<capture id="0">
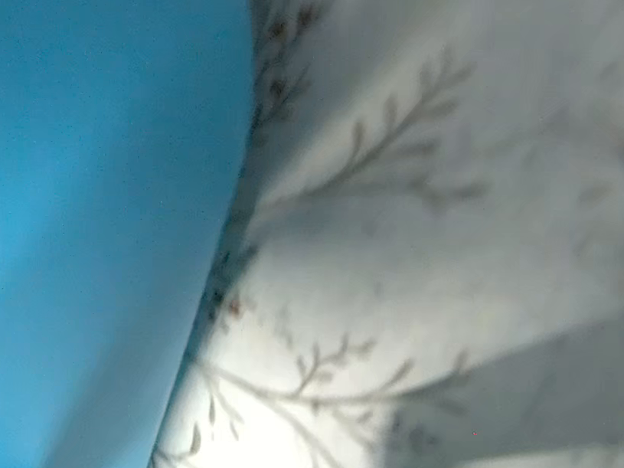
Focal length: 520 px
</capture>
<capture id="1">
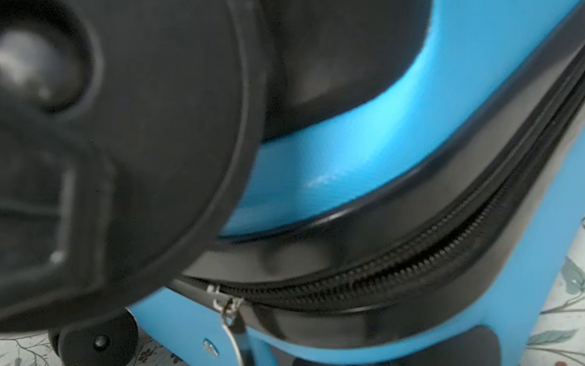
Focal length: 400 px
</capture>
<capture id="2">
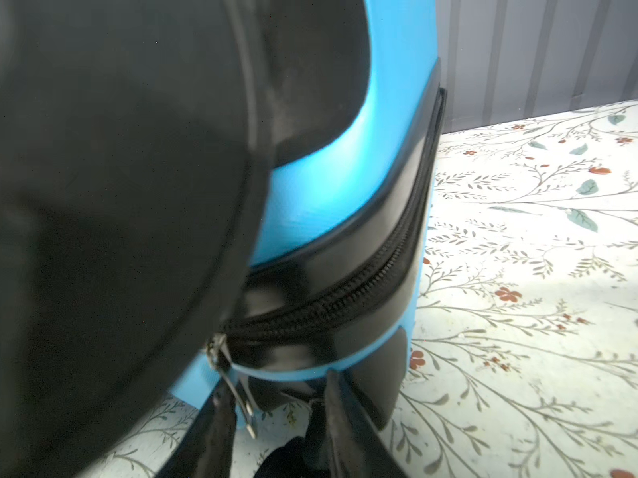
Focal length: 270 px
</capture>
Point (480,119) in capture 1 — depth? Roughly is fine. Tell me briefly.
It's about 4 inches away.
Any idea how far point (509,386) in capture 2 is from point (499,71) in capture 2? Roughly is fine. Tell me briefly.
18 inches
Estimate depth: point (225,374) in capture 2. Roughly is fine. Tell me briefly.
Roughly 3 inches from the viewpoint.
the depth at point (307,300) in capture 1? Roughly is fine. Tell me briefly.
4 inches or so.
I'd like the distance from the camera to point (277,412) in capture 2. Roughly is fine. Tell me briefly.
Roughly 7 inches from the viewpoint.
